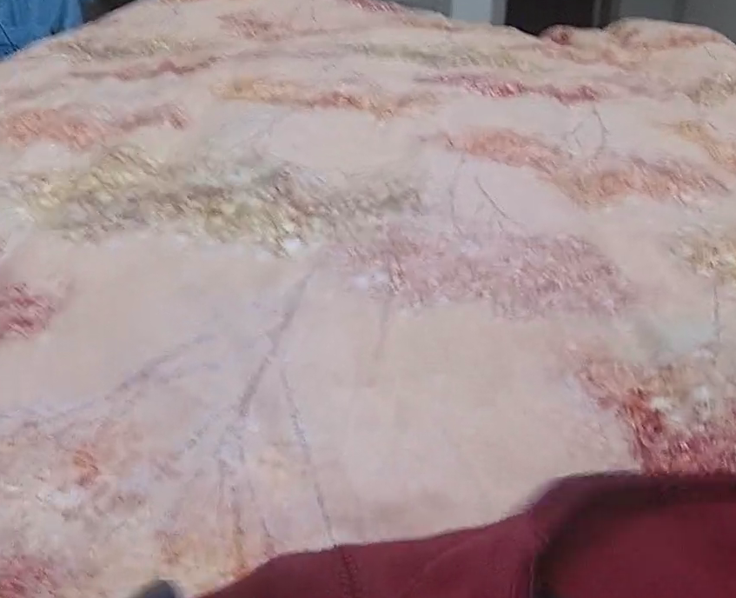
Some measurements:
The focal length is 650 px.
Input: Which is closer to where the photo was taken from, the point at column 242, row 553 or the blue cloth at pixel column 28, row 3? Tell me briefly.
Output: That's the point at column 242, row 553.
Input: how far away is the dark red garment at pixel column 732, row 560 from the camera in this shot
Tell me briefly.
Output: Around 19.5 cm.
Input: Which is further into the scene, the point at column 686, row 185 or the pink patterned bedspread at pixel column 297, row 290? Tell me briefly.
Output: The point at column 686, row 185 is farther.
